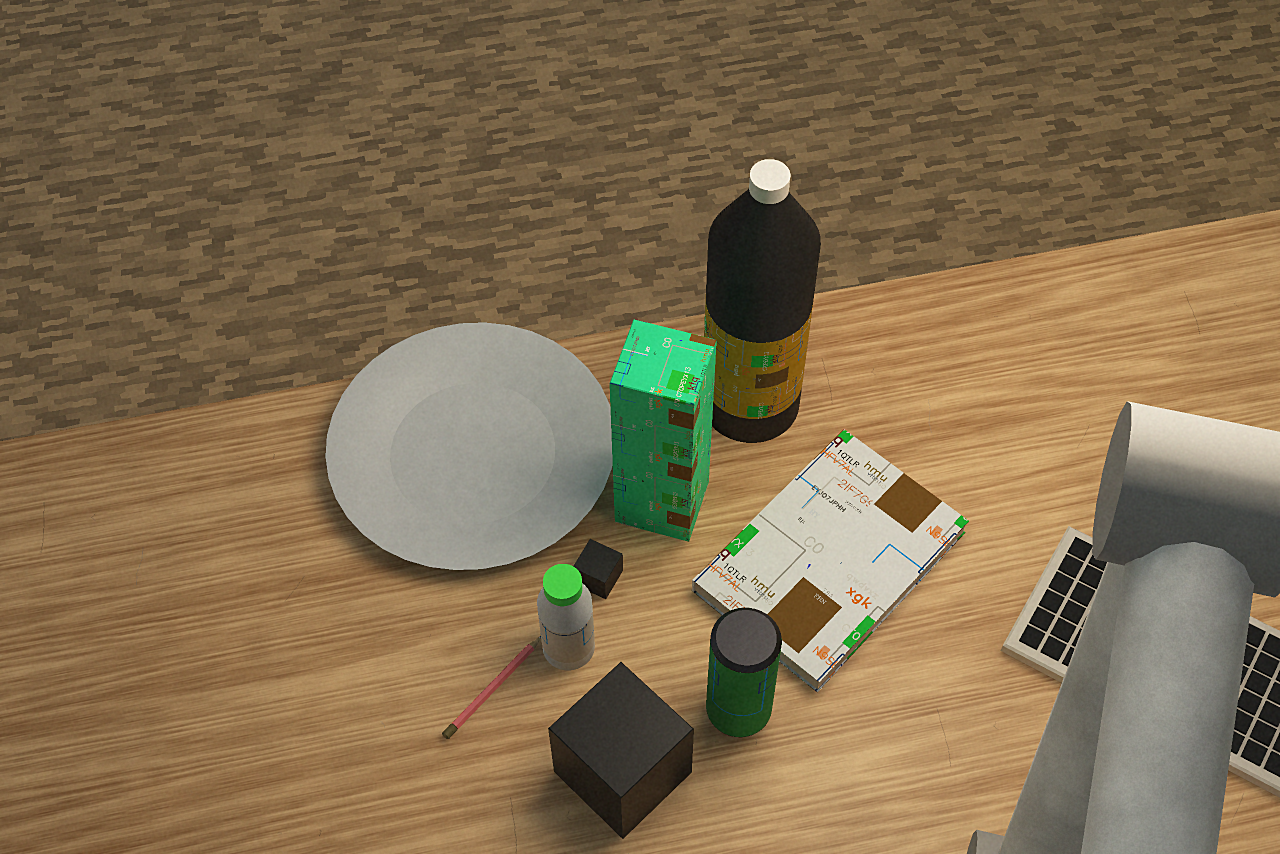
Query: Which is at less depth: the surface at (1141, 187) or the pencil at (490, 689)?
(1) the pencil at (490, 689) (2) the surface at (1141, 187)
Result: (1)
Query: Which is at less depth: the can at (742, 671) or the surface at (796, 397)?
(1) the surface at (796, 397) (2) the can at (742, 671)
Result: (2)
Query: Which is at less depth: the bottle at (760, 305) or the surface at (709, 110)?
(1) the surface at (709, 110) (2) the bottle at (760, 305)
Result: (2)
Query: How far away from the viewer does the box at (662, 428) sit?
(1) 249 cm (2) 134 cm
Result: (2)
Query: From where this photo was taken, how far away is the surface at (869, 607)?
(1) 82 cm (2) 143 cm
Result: (2)
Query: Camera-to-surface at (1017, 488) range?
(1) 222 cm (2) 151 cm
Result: (2)
